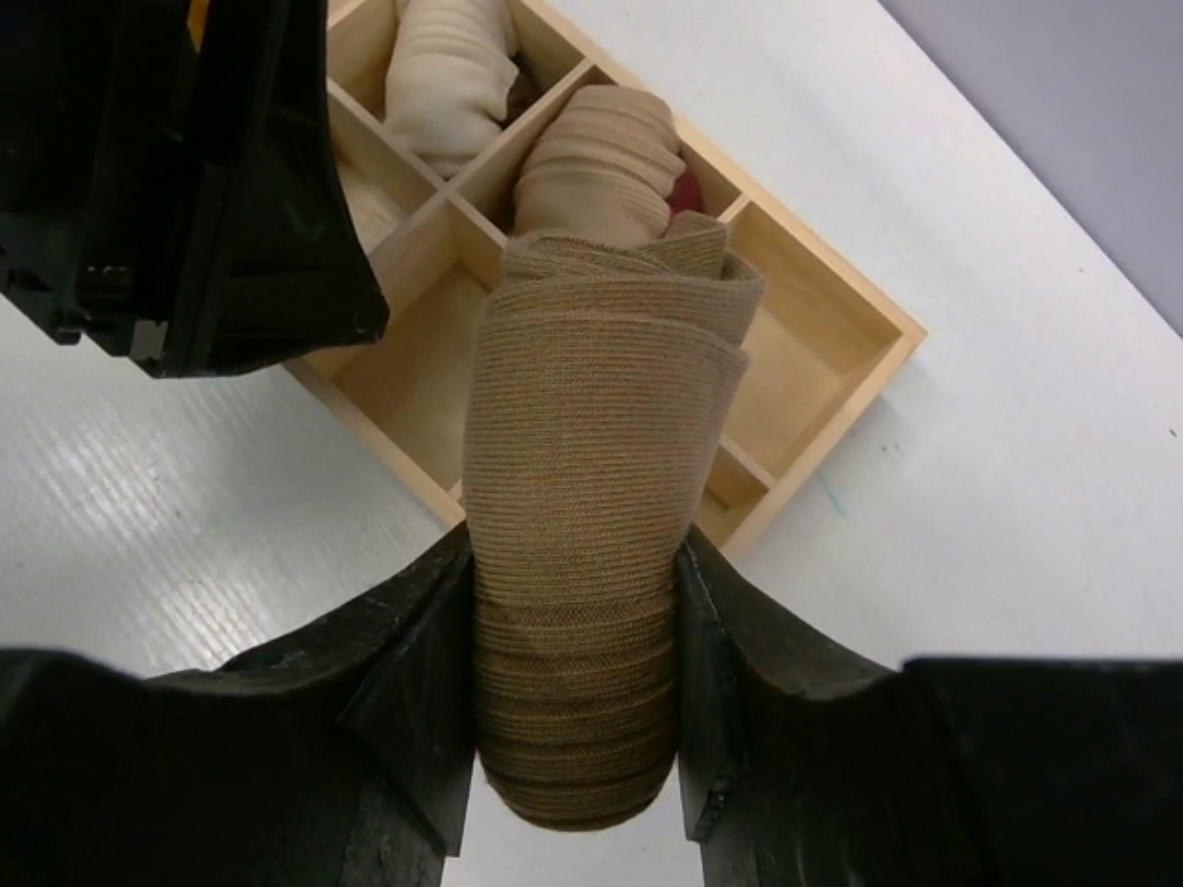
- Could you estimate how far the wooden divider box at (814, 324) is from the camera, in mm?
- 285 millimetres
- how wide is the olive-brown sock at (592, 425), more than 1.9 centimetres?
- Yes
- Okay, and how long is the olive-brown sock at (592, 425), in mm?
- 92 millimetres
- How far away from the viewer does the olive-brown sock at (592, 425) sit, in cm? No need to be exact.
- 11 centimetres
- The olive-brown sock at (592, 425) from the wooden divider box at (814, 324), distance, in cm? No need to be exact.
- 20 centimetres
